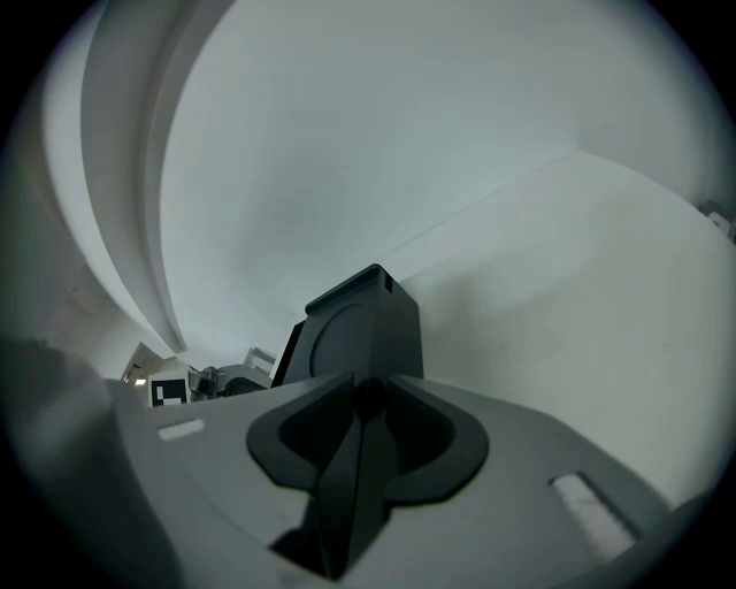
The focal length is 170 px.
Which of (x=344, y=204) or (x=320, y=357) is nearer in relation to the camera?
(x=320, y=357)

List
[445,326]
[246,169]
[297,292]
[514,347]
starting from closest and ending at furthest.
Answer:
[514,347]
[445,326]
[246,169]
[297,292]

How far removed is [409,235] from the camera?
11.86 inches

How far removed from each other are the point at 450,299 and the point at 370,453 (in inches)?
6.22

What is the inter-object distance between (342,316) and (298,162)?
0.248 meters

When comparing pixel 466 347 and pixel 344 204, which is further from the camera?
pixel 344 204

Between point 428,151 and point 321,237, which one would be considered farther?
point 321,237

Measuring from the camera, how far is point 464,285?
175mm

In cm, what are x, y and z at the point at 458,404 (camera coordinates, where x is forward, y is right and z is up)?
(6.4, 3.9, -5.0)

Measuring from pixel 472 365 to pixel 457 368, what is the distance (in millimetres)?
13

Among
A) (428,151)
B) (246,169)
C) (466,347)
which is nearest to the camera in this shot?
(466,347)

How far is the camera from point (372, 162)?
0.219m

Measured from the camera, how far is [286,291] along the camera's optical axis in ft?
1.503

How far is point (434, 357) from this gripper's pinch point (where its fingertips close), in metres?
0.083

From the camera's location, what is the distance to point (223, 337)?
2.631 feet

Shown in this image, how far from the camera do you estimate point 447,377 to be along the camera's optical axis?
0.133 m

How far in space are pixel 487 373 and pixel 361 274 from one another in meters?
0.142

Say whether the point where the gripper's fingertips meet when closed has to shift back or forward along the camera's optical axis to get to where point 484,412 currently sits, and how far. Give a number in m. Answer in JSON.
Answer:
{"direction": "back", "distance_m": 0.052}

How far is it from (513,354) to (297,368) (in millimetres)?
194

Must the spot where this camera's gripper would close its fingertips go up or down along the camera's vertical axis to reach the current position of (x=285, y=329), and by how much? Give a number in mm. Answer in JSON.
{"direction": "down", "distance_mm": 90}

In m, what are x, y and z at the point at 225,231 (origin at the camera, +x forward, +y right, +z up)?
(0.328, -0.337, 0.141)

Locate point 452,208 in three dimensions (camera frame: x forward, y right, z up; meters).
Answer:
(0.253, 0.135, 0.136)

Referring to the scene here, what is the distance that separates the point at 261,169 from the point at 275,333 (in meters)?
0.592

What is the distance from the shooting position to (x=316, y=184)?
250 mm

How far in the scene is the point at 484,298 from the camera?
14.9 cm

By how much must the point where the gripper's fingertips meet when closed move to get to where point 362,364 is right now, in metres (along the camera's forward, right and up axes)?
(0.013, 0.002, 0.001)

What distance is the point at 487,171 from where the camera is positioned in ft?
0.651
